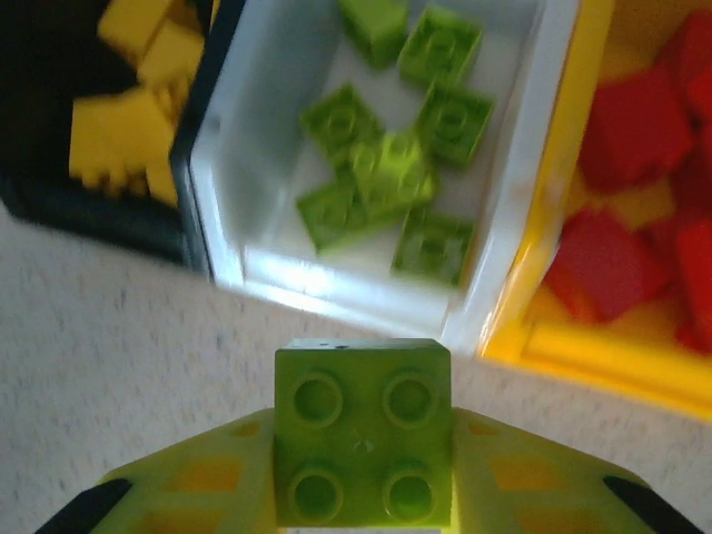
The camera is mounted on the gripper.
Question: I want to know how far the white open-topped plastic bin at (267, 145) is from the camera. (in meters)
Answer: about 0.192 m

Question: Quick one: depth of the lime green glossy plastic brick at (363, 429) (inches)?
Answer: about 3.2 in

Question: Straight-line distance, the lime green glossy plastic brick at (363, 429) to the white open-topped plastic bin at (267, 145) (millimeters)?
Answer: about 146 mm

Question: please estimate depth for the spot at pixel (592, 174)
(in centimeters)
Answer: about 20.0 cm

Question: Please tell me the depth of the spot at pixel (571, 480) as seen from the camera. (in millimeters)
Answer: about 62 mm

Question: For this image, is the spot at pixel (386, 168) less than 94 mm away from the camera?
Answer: no

